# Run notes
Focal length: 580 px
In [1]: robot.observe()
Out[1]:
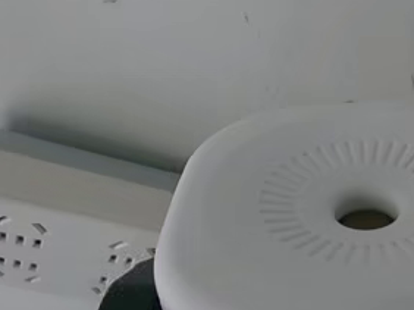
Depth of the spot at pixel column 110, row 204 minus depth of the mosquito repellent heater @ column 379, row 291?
approximately 16.4 centimetres

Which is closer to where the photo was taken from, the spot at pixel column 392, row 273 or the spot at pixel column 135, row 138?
the spot at pixel column 392, row 273

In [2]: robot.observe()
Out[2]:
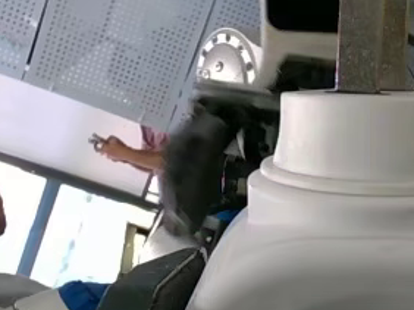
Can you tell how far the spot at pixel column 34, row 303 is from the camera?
approximately 34.9 centimetres

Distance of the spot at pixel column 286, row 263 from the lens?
approximately 7.3 centimetres

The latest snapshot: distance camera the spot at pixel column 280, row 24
approximately 23.1 centimetres

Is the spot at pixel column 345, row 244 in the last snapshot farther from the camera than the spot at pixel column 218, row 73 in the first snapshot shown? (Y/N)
N

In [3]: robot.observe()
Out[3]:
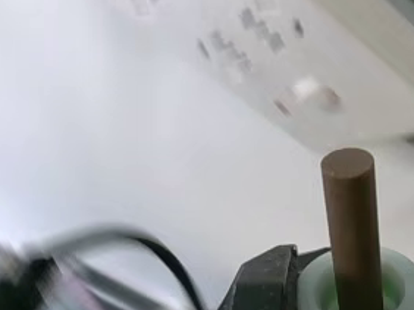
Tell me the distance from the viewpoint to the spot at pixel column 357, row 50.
approximately 17.5 centimetres

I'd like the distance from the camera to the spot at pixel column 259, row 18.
approximately 18.5 centimetres

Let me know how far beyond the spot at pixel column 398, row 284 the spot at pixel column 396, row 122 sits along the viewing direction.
approximately 10.9 centimetres

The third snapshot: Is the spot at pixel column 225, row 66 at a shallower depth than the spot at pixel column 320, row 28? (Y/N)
N

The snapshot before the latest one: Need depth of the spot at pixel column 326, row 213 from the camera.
approximately 7.7 centimetres

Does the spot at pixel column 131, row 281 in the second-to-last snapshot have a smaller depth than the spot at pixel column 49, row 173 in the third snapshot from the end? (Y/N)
Y

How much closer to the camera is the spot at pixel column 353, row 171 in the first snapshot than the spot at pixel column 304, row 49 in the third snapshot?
10.5 centimetres

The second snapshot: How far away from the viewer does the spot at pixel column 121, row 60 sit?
approximately 161.6 centimetres

